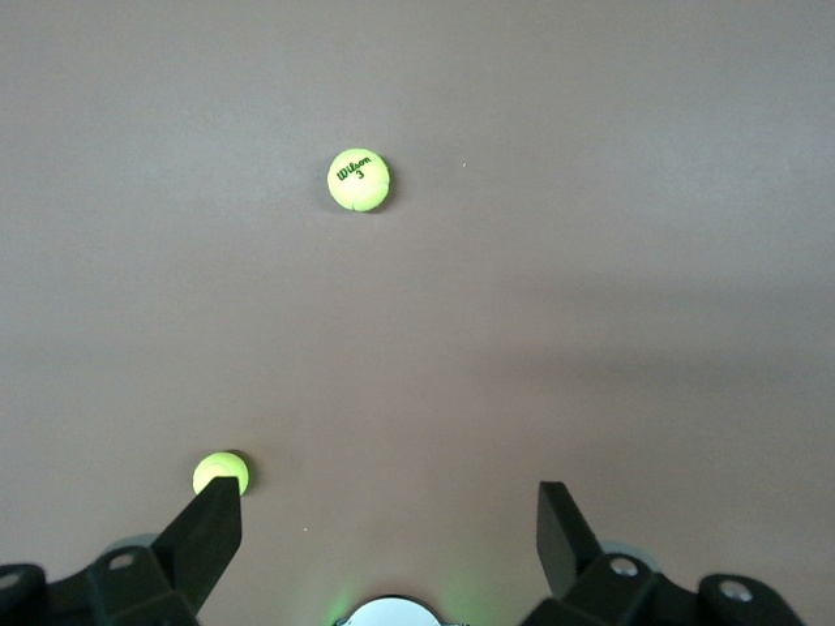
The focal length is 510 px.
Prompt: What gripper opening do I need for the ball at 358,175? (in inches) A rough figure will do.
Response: 3 in

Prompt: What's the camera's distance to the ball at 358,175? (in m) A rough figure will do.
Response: 0.55 m

